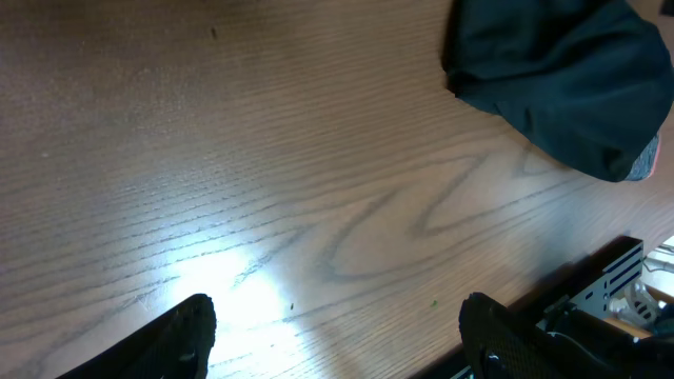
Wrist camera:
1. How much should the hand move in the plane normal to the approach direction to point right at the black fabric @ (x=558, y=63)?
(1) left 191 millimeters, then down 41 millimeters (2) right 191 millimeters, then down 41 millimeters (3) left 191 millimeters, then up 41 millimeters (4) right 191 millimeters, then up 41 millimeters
(4)
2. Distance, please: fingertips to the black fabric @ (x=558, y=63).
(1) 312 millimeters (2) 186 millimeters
(1)
